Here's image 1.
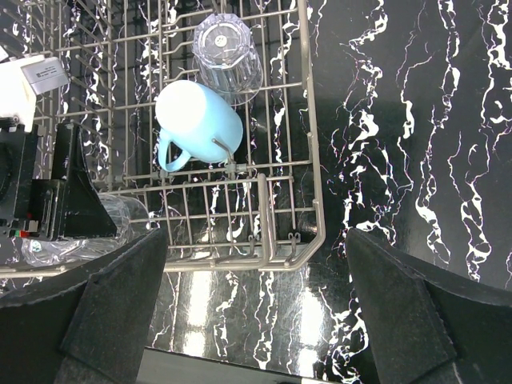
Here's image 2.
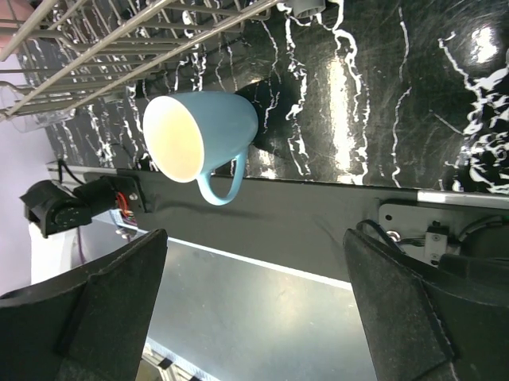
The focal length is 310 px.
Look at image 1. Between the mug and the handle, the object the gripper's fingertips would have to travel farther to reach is the handle.
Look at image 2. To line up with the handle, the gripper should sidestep left.
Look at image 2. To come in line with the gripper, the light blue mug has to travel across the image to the right.
